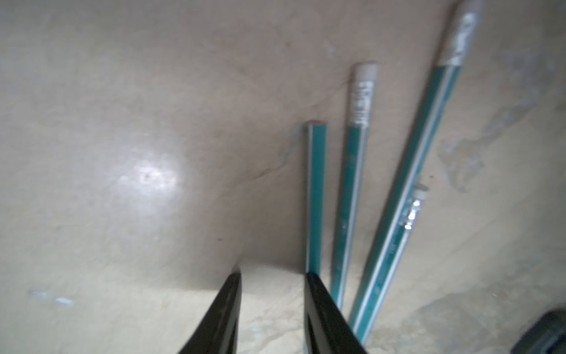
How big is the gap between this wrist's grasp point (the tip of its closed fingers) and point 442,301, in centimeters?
10.3

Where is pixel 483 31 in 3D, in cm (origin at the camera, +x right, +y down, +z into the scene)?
(6.6, -4.2, 6.2)

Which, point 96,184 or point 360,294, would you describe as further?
point 360,294

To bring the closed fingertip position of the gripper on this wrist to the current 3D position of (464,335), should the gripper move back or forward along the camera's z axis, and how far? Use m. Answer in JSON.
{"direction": "forward", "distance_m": 0.041}

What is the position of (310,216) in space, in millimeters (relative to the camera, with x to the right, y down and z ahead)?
(13, 16, 78)

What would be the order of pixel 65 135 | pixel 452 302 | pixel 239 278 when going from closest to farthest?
pixel 65 135 < pixel 239 278 < pixel 452 302

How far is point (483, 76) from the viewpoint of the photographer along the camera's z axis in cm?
6.8

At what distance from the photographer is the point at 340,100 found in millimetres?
64

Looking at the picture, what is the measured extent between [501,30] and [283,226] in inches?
3.71

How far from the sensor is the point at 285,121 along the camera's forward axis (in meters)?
0.065

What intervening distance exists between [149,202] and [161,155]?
0.057 feet

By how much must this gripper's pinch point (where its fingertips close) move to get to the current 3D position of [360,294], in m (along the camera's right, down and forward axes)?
(0.043, 0.008, 0.006)

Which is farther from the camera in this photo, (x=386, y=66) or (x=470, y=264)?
(x=470, y=264)

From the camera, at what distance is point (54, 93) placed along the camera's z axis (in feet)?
0.177

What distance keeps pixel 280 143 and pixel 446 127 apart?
6.3cm

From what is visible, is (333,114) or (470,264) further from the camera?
(470,264)

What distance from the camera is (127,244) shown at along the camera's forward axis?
7.4cm

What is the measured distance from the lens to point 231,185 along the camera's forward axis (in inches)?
2.76

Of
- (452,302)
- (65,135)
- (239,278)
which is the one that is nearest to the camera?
(65,135)

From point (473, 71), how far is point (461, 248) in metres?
0.081

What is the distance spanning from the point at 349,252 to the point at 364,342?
2.84 inches

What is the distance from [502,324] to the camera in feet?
0.451

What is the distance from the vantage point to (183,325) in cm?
9.4

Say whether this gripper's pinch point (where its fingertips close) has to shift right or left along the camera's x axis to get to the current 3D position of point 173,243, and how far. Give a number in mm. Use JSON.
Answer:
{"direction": "left", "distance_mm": 39}

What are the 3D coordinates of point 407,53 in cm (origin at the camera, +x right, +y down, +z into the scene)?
(4.1, -3.5, 6.2)

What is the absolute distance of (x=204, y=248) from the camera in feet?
0.256

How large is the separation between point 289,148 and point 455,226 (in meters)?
0.090
